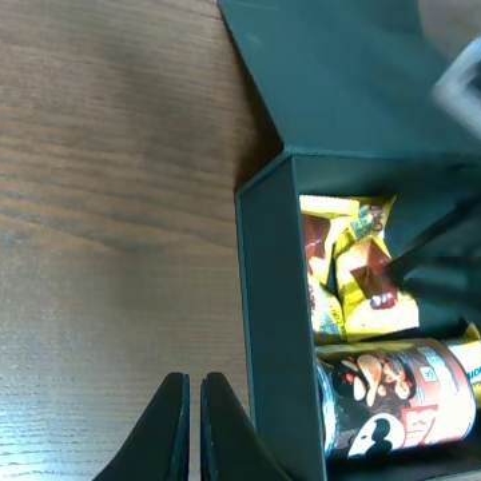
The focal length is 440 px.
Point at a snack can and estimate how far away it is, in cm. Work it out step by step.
Location: (396, 389)
Edges: (391, 342), (402, 448)
Span in the image = √((402 - 391)² + (448 - 342)²) = 107 px
Actual span ≈ 5.9 cm
Distance from the camera = focal length · actual span / span in the image = 440 · 5.9 / 107 = 24.3 cm
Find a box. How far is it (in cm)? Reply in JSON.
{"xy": [345, 66], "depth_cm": 31.8}
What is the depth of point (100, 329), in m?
0.274
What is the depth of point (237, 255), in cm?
30.9
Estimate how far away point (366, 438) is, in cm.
23.4
